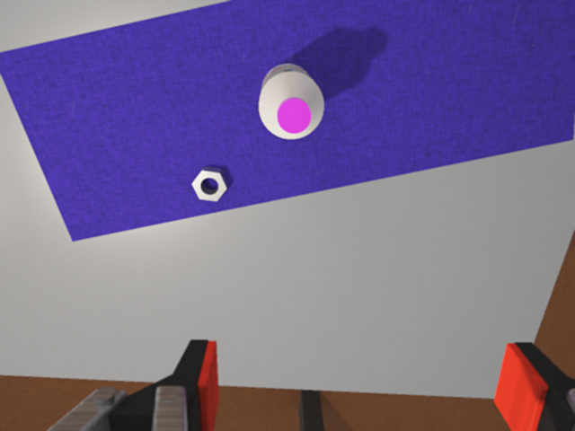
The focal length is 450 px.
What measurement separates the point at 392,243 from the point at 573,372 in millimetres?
1733

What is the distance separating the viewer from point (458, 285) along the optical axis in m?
0.68

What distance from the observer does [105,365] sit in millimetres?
715

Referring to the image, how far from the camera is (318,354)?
720 millimetres

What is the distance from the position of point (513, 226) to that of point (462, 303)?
13.8 cm

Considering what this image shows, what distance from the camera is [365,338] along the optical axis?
28.01 inches

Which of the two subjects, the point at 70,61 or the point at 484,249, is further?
the point at 484,249

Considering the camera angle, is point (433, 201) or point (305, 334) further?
point (305, 334)

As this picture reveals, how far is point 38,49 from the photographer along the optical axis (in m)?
0.54

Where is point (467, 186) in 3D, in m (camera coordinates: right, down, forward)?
(0.247, -0.040, 0.620)

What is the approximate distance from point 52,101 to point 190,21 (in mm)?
199

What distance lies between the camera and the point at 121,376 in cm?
72.4

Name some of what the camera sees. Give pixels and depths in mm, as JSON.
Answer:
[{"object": "nut", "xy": [207, 192], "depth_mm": 597}, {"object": "bottle", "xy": [292, 108], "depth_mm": 390}]

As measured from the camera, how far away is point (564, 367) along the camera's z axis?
1878mm

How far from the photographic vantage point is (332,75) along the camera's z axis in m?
0.56

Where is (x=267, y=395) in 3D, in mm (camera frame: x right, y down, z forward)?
(-84, 750, 1884)

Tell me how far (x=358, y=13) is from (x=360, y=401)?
173.5 cm

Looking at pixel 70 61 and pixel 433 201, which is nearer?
pixel 70 61
